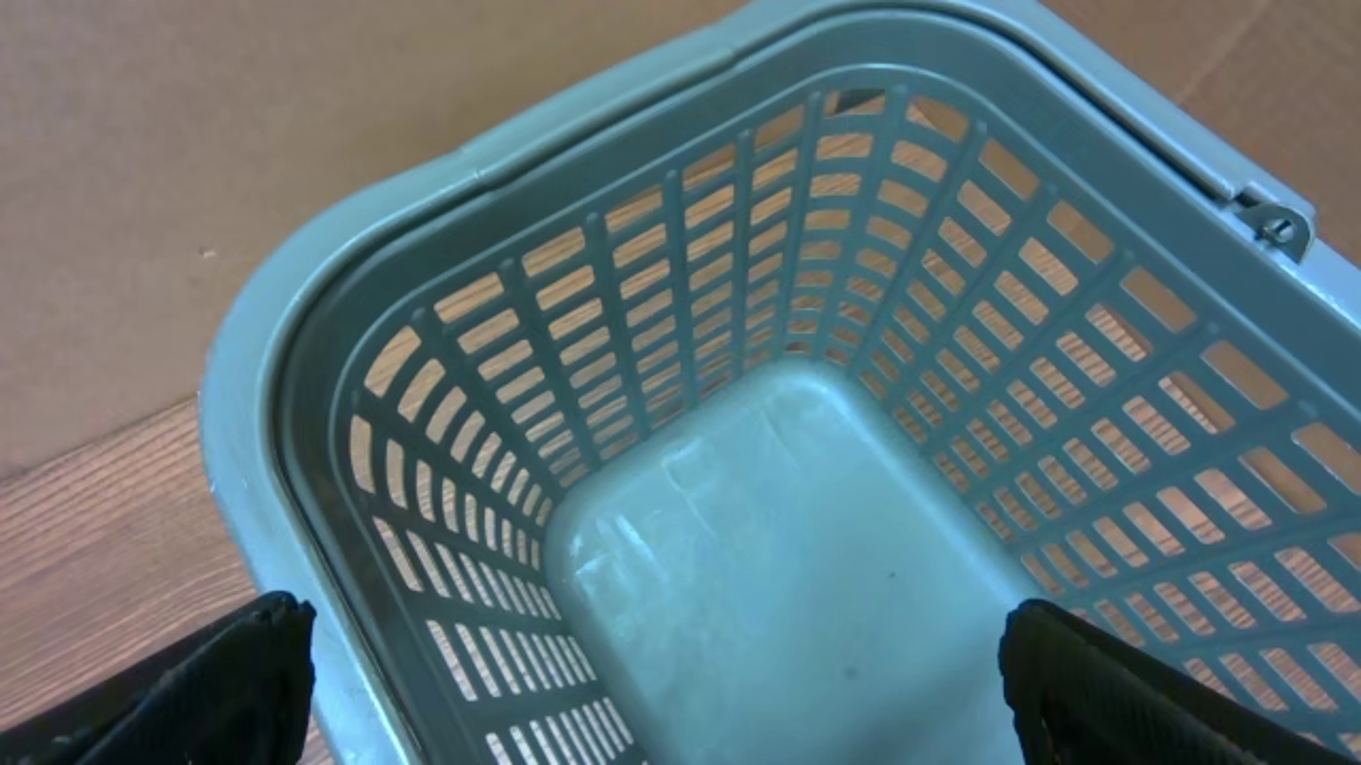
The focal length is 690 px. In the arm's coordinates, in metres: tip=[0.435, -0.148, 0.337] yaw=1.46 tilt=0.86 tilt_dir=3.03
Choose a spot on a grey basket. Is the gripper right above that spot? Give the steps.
Grey basket: at (277, 362)
Going straight down, the gripper lands at: (678, 678)
Gap right in the picture ≈ -0.110 m
Gap up in the picture ≈ 0.074 m
Picture right, in the arm's axes = (cos(yaw), sin(yaw)) = (cos(1.46), sin(1.46)) = (0.111, 0.994)
Picture up, in the arm's axes = (-sin(yaw), cos(yaw)) = (-0.994, 0.111)
Move = gap right × picture right + gap up × picture up = -0.110 × (0.111, 0.994) + 0.074 × (-0.994, 0.111) = (-0.086, -0.101) m
Target = tip + move = (0.435, -0.148) + (-0.086, -0.101) = (0.349, -0.249) m
Length of the move = √((-0.086)² + (-0.101)²) = 0.133 m
Lined up (within 0.02 m)? 0.133 ≥ 0.02, so no
